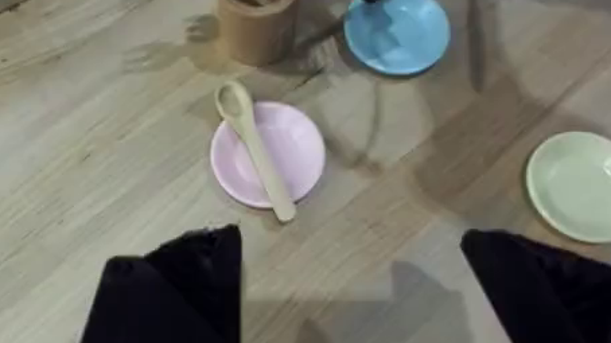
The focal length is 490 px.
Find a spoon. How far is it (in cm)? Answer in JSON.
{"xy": [256, 151], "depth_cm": 33.3}
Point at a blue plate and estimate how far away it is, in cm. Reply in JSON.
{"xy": [397, 30], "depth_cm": 37.7}
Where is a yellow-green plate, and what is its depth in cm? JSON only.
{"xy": [587, 184], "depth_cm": 33.7}
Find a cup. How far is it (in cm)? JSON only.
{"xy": [253, 27], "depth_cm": 33.2}
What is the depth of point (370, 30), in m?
0.38
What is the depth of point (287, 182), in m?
0.34
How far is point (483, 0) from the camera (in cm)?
38.9
